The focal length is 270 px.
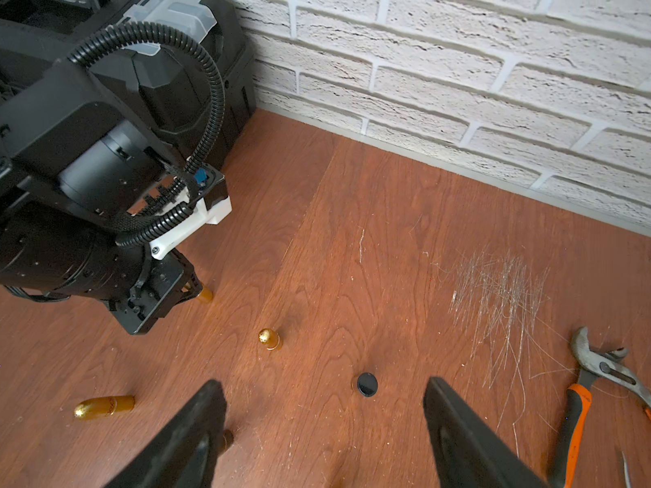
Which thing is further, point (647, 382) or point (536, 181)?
point (536, 181)

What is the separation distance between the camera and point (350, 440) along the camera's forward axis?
1.038 ft

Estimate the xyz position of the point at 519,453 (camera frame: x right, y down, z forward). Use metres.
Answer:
(0.220, 0.221, 0.309)

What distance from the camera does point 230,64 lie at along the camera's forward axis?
0.40 m

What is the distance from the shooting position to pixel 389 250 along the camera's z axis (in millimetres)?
406

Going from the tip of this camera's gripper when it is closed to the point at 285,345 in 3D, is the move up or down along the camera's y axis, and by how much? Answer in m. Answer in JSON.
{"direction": "down", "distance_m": 0.072}

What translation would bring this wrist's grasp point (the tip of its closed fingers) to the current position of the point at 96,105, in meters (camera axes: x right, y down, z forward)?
(-0.118, -0.115, 0.043)

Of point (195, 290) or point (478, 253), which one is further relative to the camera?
point (478, 253)

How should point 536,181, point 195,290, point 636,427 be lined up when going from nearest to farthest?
point 195,290 → point 636,427 → point 536,181

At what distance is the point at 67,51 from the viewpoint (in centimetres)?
32.1

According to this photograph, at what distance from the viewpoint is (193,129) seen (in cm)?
36.0

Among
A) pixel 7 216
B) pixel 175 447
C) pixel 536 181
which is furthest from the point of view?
pixel 536 181

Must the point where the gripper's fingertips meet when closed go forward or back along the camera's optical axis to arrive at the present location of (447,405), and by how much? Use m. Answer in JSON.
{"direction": "back", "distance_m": 0.017}

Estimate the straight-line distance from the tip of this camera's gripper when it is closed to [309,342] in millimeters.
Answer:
272

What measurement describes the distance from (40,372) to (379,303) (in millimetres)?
436

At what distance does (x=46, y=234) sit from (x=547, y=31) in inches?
18.92

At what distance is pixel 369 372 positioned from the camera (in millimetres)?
343

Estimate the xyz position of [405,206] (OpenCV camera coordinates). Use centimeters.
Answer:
(12.8, -5.6, 43.5)

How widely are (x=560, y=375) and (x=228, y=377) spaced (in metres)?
0.41

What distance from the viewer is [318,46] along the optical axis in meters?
0.42

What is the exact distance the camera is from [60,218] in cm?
16.2

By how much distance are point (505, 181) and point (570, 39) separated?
214 millimetres

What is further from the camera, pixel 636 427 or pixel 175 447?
pixel 636 427

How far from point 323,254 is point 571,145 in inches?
15.17

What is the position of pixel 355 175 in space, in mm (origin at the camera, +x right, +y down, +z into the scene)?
(51, -107, 460)

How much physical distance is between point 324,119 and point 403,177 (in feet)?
0.64

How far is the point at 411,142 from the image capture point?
48.7 centimetres
